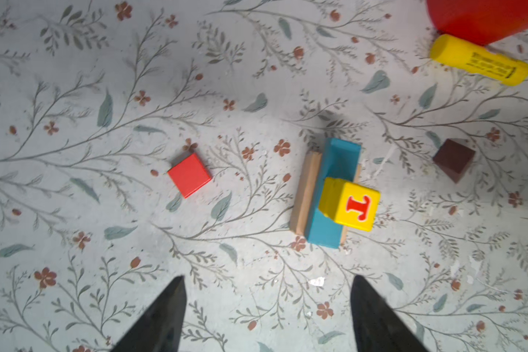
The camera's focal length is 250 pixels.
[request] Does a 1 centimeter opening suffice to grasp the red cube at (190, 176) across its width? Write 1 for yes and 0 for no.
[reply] 0
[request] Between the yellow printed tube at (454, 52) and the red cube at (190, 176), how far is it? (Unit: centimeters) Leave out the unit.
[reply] 28.6
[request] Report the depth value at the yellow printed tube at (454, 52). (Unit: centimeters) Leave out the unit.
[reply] 24.9
